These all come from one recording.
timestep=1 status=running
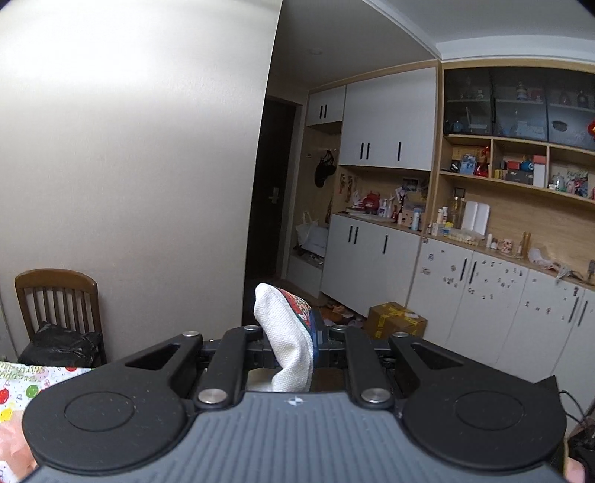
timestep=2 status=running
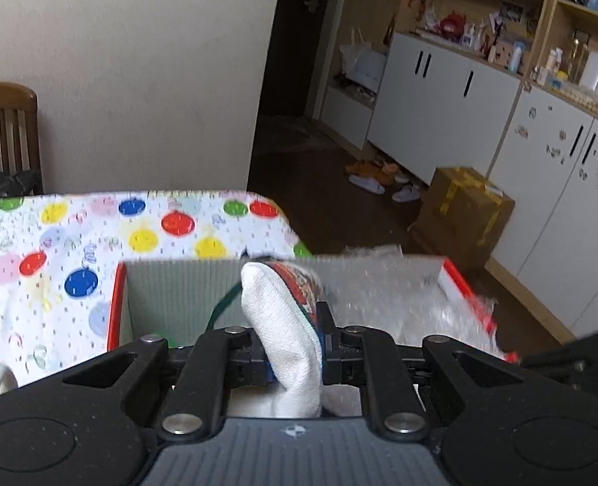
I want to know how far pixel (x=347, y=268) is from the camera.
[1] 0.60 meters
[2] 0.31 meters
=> [2] 0.31 meters
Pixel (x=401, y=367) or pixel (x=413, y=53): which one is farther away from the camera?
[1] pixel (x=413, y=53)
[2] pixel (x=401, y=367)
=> [1] pixel (x=413, y=53)
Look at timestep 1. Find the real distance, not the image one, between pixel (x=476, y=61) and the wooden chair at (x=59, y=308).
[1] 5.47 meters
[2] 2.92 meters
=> [2] 2.92 meters
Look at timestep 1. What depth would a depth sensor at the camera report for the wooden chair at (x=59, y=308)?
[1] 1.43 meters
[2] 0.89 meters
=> [2] 0.89 meters
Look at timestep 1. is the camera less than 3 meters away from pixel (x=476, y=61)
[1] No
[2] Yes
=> [2] Yes
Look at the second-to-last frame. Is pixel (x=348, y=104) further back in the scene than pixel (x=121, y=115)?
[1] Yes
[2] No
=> [1] Yes
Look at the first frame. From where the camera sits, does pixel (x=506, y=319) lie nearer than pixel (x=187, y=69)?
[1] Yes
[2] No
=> [2] No
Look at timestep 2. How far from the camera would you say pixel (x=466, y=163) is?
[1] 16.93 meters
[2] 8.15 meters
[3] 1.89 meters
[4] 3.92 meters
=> [3] 1.89 meters
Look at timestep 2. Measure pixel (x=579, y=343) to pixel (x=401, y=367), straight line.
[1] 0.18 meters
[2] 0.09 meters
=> [1] 0.18 meters
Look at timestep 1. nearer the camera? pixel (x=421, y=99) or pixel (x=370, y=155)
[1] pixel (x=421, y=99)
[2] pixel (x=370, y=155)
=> [1] pixel (x=421, y=99)
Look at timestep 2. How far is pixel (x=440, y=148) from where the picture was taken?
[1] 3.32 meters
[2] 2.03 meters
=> [2] 2.03 meters
